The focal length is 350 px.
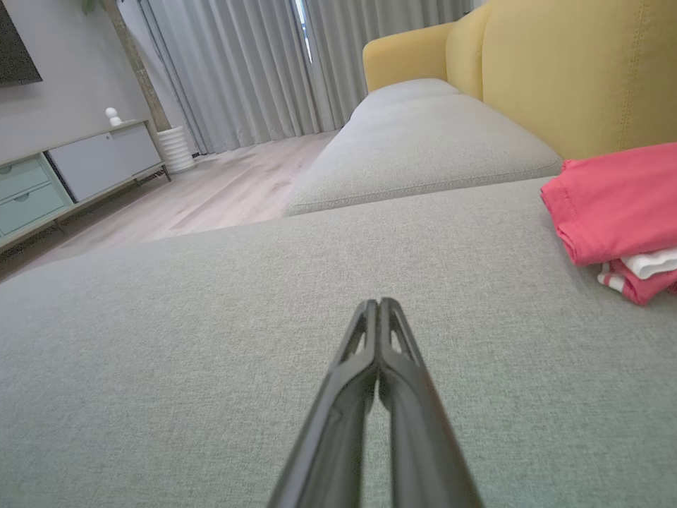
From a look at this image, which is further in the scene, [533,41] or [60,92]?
[60,92]

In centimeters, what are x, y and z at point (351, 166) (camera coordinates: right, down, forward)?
(2.8, -17.7, 72.0)

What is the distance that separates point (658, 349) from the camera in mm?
166

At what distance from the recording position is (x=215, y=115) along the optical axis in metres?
3.807

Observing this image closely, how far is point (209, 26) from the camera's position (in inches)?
135.57

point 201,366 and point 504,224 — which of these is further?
point 504,224

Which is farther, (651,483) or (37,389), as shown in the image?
(37,389)

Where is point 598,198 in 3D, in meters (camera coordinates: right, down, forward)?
(0.203, -0.044, 0.253)

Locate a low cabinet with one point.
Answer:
(28, 190)

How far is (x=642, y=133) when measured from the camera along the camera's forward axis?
0.478m

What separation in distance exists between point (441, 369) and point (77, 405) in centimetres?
24.7

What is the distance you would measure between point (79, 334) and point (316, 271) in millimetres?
219

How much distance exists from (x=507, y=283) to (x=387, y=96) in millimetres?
1908

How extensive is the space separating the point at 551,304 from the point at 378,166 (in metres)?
0.520

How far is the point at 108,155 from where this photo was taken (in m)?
2.479

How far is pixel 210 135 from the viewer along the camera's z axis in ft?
12.814

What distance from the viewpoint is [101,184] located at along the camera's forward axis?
2403mm

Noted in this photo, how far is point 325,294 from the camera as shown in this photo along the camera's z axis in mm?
278
